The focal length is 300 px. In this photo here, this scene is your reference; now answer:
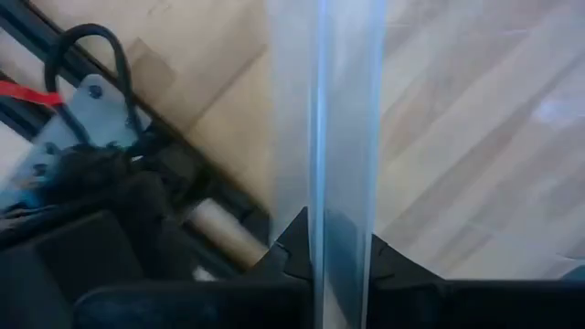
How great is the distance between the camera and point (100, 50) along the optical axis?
0.22 meters

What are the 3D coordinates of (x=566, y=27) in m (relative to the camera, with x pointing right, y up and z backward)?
(0.238, 0.122, -0.257)

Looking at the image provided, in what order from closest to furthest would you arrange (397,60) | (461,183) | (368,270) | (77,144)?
(368,270) < (77,144) < (397,60) < (461,183)

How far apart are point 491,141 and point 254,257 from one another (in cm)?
24.2

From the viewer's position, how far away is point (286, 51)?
0.23 meters

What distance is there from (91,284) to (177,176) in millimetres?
116

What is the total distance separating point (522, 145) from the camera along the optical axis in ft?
0.92

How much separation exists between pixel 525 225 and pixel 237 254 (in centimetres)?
29.3

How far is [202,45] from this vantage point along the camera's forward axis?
22.6cm

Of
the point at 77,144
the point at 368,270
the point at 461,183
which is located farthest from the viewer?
the point at 461,183

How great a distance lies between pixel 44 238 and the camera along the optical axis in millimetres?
89

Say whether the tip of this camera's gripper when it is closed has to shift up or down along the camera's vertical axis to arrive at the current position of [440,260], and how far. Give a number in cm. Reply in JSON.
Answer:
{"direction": "down", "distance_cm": 7.6}

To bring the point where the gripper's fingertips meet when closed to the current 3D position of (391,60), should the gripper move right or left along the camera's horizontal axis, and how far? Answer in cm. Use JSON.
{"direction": "right", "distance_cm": 7.1}

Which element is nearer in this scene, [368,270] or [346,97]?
[368,270]

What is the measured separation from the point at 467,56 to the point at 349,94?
0.12 m

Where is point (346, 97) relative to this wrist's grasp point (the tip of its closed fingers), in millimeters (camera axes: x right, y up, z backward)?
(29, 72, -114)

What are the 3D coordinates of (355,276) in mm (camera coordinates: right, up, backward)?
(14, -25, -68)

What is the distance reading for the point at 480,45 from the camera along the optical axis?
0.827 ft

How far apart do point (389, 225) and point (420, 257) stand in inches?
2.04

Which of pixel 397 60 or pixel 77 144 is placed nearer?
pixel 77 144

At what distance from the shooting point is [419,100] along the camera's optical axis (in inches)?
10.16

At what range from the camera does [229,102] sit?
0.786 feet

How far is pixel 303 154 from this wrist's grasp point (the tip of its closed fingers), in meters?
0.13

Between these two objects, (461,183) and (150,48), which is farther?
(461,183)

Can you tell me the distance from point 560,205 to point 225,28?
1.206 ft

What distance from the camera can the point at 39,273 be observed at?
0.288 feet

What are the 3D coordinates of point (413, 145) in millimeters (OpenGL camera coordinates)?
(107, 20, -268)
